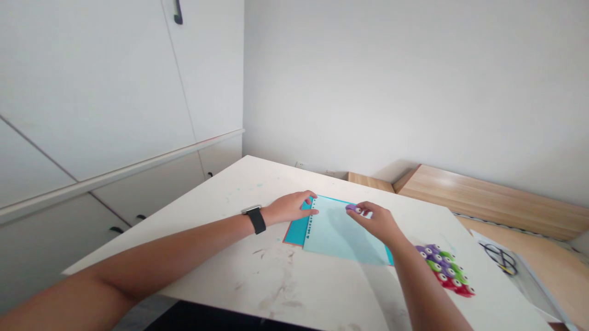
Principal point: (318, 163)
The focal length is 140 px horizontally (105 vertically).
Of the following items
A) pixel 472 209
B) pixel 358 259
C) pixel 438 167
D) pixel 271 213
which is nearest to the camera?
pixel 271 213

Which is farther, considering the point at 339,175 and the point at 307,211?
the point at 339,175

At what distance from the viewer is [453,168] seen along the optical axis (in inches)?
40.95

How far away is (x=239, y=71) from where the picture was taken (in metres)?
0.709

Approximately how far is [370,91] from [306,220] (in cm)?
114.7

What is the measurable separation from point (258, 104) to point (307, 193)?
984 mm

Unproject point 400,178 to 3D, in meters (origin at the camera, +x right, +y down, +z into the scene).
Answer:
(0.696, 0.171, 1.220)

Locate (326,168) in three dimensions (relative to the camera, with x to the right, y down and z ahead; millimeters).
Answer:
(62, 66, 1270)

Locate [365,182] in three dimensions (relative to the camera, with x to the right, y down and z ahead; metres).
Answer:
(0.382, 0.214, 1.185)

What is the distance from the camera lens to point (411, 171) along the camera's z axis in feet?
3.732

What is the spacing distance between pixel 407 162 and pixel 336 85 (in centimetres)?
89.6

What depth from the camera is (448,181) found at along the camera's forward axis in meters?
1.097

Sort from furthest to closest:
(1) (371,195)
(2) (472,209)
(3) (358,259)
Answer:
1. (2) (472,209)
2. (1) (371,195)
3. (3) (358,259)

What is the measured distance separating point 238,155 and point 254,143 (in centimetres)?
17.7

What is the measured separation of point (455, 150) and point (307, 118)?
1095mm

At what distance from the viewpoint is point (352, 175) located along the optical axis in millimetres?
1232

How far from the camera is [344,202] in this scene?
527 millimetres

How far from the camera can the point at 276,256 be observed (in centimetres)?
32.0

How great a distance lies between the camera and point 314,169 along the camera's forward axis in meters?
1.269

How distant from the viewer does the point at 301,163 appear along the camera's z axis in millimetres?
1238

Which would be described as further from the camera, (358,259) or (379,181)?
(379,181)

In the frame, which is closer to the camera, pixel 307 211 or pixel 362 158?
pixel 307 211

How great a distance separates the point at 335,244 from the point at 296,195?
0.647 feet
